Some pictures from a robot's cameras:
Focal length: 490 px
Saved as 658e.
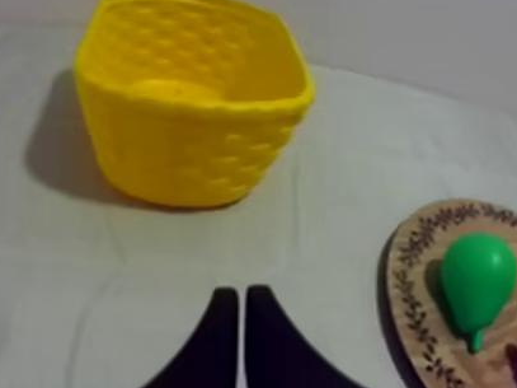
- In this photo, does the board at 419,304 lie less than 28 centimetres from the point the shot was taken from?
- No.
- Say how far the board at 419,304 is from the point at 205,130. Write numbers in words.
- Twenty-two centimetres.
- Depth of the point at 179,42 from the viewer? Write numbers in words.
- Fifty-two centimetres.
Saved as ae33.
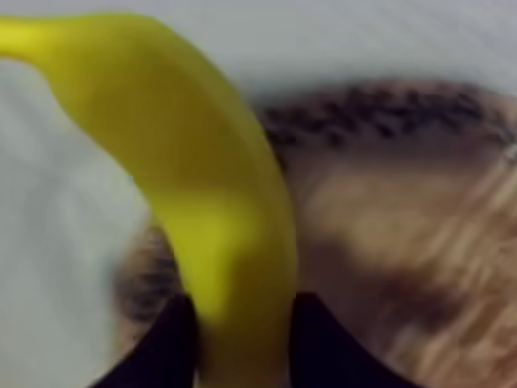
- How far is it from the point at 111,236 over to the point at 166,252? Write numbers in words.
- Four centimetres.
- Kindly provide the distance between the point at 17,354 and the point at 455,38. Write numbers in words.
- Thirty-three centimetres.
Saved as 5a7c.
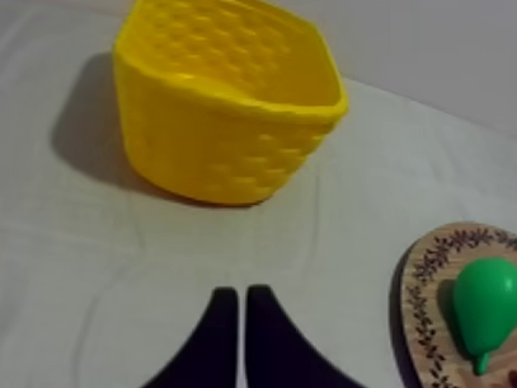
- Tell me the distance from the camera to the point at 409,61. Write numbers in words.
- Seventy-two centimetres.
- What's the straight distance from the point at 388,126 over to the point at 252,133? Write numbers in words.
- Thirty-seven centimetres.
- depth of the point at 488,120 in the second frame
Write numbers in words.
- Twenty-one centimetres.
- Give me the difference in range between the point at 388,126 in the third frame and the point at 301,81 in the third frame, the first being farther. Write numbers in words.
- Seventeen centimetres.
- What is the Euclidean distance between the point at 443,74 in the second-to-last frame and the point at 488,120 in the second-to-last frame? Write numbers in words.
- Three centimetres.
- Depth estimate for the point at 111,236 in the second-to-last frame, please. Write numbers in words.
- Twenty-seven centimetres.
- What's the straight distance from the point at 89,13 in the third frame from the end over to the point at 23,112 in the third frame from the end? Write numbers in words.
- Twenty-five centimetres.
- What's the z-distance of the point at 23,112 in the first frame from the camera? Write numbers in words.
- Forty-eight centimetres.
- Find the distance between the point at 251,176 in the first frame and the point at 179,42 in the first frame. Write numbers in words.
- Twenty-one centimetres.
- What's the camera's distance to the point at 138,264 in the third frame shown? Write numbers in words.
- Thirty-five centimetres.
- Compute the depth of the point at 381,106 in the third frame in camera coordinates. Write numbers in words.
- Seventy-two centimetres.
